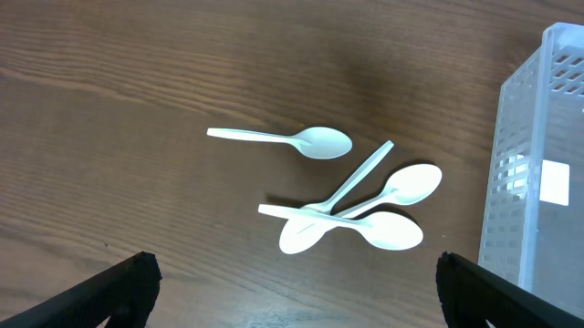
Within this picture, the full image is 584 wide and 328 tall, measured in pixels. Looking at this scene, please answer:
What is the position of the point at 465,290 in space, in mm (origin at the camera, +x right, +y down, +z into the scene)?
(47, 34, 80)

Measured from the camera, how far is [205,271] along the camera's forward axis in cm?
31.5

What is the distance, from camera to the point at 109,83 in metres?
0.378

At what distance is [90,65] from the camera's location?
38.6 centimetres

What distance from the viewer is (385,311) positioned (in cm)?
29.5

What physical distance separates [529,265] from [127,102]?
43.5 centimetres

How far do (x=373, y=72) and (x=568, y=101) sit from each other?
0.709 feet

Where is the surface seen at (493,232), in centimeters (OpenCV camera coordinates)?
(18.8, 6.5, 27.7)

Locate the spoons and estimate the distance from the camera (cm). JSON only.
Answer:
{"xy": [411, 184], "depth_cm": 31.5}

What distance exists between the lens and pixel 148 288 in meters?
0.090

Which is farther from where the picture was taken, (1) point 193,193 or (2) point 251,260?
(1) point 193,193

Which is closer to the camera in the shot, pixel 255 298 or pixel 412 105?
pixel 255 298

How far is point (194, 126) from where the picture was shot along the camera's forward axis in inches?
14.00

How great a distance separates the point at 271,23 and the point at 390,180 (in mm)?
249

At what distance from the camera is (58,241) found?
333 mm

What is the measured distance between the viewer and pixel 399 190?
316 millimetres

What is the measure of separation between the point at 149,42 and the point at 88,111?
4.63 inches

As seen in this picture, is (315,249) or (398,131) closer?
(315,249)
